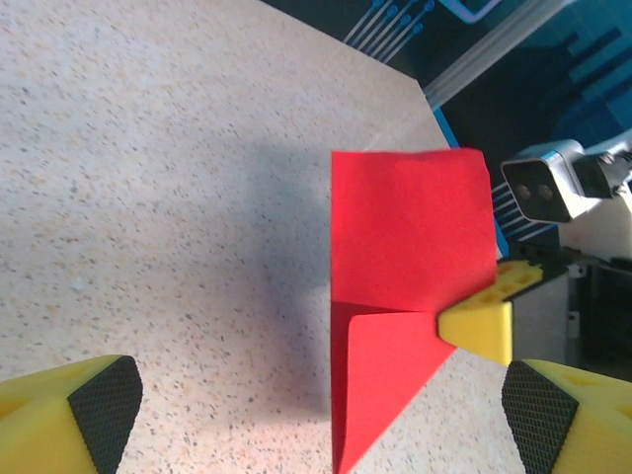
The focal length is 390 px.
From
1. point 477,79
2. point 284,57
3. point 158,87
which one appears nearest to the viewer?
point 158,87

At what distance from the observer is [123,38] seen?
0.354 metres

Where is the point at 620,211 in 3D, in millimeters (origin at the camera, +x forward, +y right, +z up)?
(200, 161, 13)

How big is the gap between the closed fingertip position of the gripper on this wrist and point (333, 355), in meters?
0.128

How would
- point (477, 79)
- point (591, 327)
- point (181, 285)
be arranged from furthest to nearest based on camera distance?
1. point (477, 79)
2. point (181, 285)
3. point (591, 327)

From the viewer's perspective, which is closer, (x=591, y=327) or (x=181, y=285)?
(x=591, y=327)

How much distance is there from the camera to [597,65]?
0.640 m

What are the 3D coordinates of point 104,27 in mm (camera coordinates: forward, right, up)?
(346, -193, 190)

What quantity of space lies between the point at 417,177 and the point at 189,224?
0.184m

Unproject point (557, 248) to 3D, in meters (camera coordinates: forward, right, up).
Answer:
(0.235, 0.149, -0.007)

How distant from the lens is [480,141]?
791 millimetres

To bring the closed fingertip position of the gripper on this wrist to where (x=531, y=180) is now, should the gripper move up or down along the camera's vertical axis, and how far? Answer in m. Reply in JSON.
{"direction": "up", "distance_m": 0.067}

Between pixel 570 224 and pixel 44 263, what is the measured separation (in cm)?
31.9

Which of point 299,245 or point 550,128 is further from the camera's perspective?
point 550,128

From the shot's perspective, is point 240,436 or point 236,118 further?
point 236,118

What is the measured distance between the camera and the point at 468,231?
0.216m

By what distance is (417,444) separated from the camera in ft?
1.155

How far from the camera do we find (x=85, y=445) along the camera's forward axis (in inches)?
2.88

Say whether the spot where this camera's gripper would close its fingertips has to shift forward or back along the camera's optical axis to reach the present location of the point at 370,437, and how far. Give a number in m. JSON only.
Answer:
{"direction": "forward", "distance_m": 0.113}

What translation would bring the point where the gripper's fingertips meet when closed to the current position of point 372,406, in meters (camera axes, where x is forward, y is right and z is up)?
(0.114, 0.029, -0.057)

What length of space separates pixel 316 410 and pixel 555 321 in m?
0.188

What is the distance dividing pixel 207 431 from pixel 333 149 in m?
0.351

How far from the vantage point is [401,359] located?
8.34 inches

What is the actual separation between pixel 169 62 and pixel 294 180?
16.9 centimetres

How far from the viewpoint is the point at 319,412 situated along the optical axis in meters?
0.305

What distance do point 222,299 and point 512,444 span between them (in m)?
0.378

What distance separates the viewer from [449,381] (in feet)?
1.390
